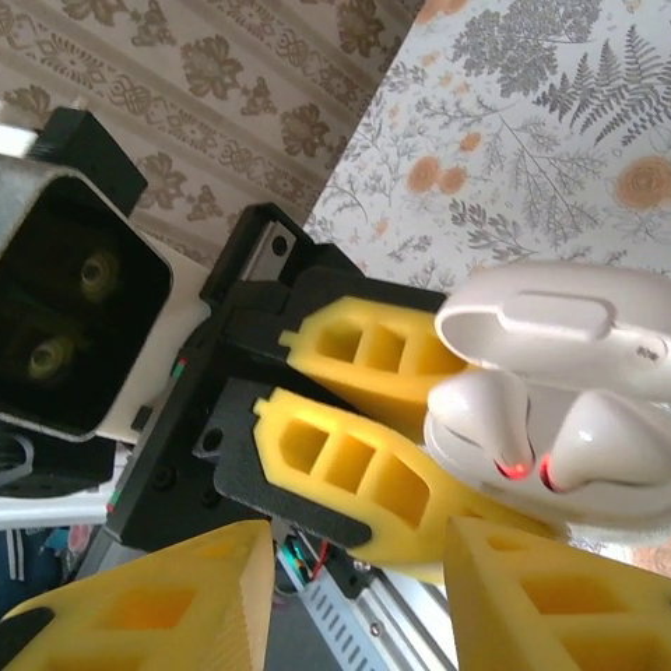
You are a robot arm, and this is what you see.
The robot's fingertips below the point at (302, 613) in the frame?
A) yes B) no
B) no
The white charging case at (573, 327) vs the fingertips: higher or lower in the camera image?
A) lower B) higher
B) higher
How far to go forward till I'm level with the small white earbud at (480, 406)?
10 millimetres
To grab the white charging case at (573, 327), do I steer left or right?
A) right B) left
A) right
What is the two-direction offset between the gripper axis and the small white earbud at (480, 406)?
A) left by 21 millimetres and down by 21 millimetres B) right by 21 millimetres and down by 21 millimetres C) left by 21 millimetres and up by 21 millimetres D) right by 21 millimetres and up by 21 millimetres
D) right by 21 millimetres and up by 21 millimetres
